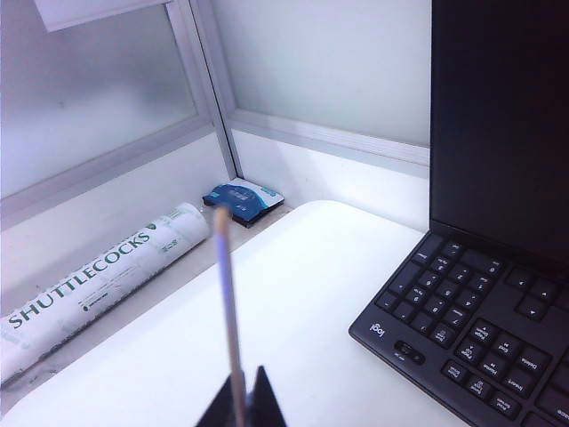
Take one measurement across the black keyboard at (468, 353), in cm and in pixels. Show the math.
True size ≈ 13.7 cm
Edge pixels: (448, 406), (505, 259)
Size in the image = √((505 − 448)² + (406 − 259)²) = 158 px
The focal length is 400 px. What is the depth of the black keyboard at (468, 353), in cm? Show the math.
Depth = focal length × true size / size in the image = 400 × 13.7 / 158 = 34.7 cm
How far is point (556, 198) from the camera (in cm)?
28.4
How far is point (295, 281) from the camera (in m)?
0.47
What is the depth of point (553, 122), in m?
0.26
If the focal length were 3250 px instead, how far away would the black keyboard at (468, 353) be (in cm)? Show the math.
Depth = focal length × true size / size in the image = 3250 × 13.7 / 158 = 281.8 cm
